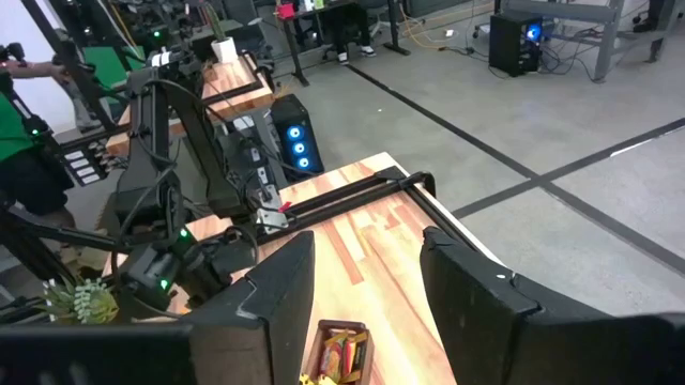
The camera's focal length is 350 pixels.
**the camera and the point at [560, 154] less than 300 cm apart? Yes or no?**
Yes.

**the camera and the point at [476, 103] less than 700 cm apart? Yes or no?**
Yes.

**the camera and the point at [331, 55] less than 1000 cm apart? Yes or no?**
Yes.

**the camera and the point at [30, 145] less than 100 cm apart? Yes or no?**
No.

**the camera and the point at [278, 113] less than 500 cm apart? Yes or no?**
Yes.

**the camera and the point at [82, 70] less than 100 cm apart? Yes or no?**
No.

